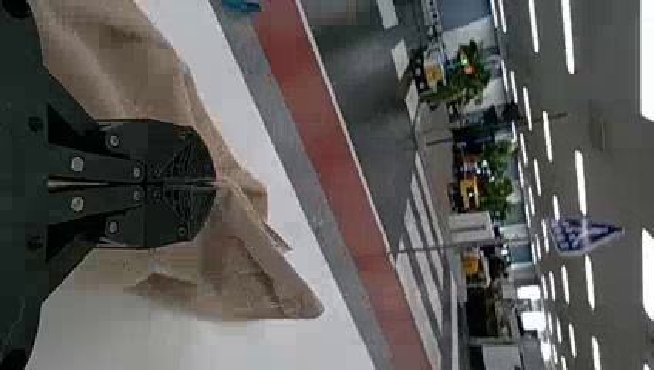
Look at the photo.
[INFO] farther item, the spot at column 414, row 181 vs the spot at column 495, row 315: spot at column 495, row 315
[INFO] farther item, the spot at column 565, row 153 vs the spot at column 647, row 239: spot at column 565, row 153
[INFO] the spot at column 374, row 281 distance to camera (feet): 10.2
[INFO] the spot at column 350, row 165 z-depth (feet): 10.4
